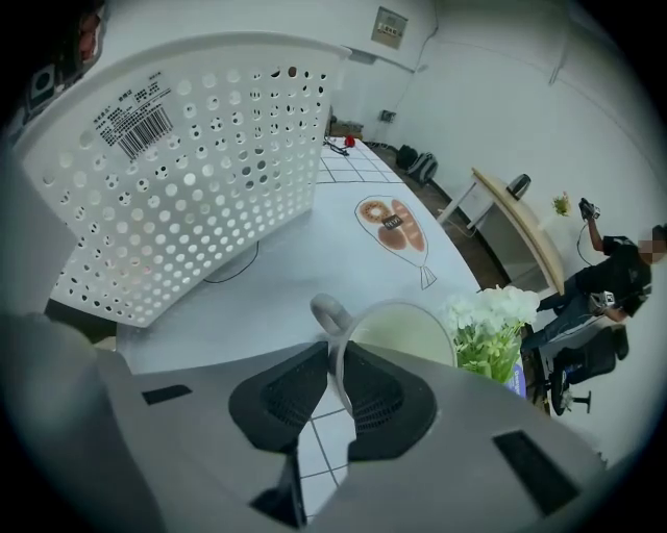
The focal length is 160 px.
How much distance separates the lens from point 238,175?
4.65 inches

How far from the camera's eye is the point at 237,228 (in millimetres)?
160

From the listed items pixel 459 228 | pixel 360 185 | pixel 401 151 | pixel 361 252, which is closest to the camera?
pixel 361 252

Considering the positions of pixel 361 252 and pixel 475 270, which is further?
pixel 475 270

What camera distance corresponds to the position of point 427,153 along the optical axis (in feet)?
5.762

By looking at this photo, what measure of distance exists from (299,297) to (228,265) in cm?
10.3

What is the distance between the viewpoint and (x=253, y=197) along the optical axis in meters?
0.150

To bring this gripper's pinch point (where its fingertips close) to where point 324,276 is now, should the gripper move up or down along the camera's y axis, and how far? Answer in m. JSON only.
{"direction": "up", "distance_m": 0.039}

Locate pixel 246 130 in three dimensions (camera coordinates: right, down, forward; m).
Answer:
(-0.071, -0.108, 0.093)

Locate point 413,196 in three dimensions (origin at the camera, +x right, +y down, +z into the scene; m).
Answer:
(0.185, -0.164, 0.333)

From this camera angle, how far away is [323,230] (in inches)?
9.30

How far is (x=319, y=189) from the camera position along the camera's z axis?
283 millimetres

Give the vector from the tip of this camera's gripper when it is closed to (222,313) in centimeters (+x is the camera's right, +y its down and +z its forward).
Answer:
(-12.1, 0.2, 4.8)

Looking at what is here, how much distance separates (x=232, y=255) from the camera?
182 mm

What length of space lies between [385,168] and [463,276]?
336 millimetres

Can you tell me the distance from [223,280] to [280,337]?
102mm

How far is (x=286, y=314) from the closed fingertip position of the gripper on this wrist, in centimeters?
7.9

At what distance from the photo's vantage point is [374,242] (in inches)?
9.49

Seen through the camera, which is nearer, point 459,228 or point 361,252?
point 361,252

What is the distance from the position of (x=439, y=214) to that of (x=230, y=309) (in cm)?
213.8

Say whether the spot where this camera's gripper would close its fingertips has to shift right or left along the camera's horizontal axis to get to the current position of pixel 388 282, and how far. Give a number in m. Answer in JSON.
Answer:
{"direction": "right", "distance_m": 0.080}

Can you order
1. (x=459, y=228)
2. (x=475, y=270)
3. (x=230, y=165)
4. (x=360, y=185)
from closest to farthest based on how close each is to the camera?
1. (x=230, y=165)
2. (x=360, y=185)
3. (x=475, y=270)
4. (x=459, y=228)

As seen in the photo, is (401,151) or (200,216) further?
(401,151)

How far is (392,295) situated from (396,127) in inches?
125.99

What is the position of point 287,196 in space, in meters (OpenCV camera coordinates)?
(-0.061, -0.089, 0.188)

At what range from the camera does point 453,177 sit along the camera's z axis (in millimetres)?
1650

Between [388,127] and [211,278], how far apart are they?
3.271m
